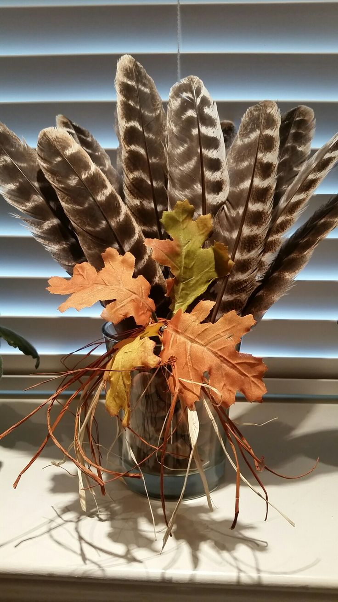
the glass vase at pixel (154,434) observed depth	67 cm
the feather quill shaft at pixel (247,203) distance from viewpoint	65 cm
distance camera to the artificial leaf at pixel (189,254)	61 cm
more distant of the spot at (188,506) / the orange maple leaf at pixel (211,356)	the spot at (188,506)
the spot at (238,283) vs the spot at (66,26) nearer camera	the spot at (238,283)
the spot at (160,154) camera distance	69 cm
